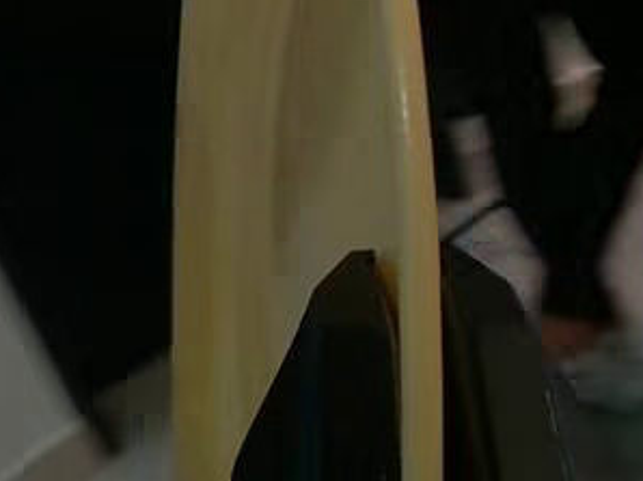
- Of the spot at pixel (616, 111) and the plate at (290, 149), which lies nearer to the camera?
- the plate at (290, 149)
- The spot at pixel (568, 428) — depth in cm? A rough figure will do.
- 7 cm
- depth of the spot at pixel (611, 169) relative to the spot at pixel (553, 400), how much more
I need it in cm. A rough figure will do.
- 86 cm
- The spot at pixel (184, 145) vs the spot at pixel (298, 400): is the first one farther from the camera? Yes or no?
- yes
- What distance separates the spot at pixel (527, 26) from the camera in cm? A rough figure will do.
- 90 cm
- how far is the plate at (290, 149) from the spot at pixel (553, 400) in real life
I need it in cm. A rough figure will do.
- 9 cm
